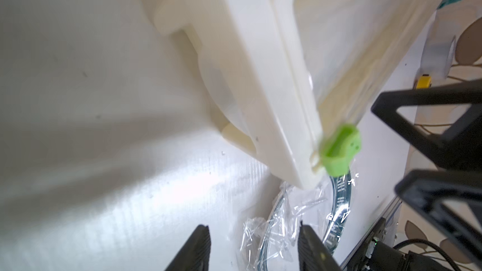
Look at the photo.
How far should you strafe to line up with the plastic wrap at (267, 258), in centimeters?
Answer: right: 1.4 cm
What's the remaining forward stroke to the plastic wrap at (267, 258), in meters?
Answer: approximately 0.060 m
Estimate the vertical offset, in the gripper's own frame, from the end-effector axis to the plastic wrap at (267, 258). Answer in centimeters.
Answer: down: 12.3 cm
